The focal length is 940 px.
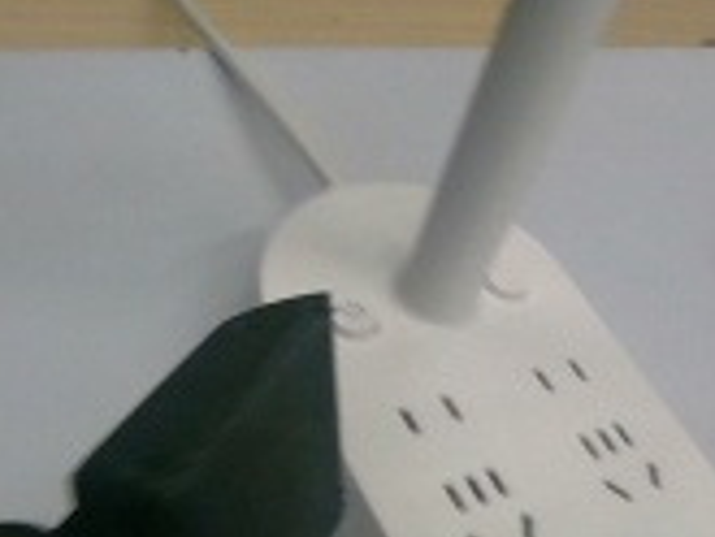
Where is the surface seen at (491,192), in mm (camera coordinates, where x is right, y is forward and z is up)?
(34, 233, 19)

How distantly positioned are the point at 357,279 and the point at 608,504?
9.4cm

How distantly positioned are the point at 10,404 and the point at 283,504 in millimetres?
188

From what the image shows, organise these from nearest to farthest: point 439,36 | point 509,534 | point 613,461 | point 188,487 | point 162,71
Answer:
1. point 188,487
2. point 509,534
3. point 613,461
4. point 162,71
5. point 439,36

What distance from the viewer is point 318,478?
9.3 centimetres

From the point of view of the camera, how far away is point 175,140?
0.341m

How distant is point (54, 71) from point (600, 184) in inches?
8.22

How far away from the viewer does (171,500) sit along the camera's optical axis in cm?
6.8

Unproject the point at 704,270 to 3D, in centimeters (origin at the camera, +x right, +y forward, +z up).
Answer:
(14.0, 36.4, -0.1)

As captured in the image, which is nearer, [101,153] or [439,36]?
[101,153]

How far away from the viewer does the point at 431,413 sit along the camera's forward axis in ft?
0.796

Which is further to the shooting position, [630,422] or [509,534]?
[630,422]

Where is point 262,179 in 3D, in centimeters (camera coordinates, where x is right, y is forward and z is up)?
(-3.1, 33.8, 3.0)

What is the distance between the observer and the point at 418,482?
0.227 metres

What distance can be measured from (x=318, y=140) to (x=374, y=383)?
0.138 meters

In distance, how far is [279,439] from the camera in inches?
3.29

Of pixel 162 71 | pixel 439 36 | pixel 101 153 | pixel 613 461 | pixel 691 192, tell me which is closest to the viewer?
pixel 613 461

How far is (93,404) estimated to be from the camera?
0.259 metres

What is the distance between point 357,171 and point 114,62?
93mm

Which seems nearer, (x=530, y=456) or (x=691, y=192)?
(x=530, y=456)

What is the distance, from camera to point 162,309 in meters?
0.286

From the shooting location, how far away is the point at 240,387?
0.081 m

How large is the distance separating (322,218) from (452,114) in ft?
0.424
